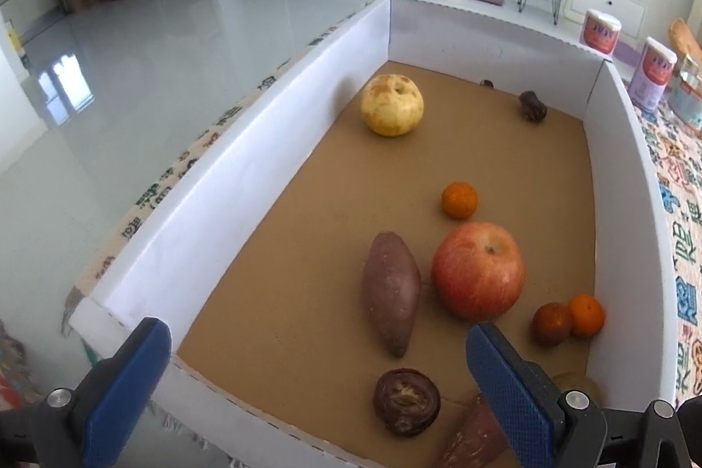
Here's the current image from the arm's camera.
the sweet potato seen at <390, 274> actual length: 0.07 metres
distance from the sweet potato seen at <390, 274> to the dark fruit seen at <406, 399>: 0.08 metres
the sweet potato seen at <390, 274> measured width: 0.04 metres
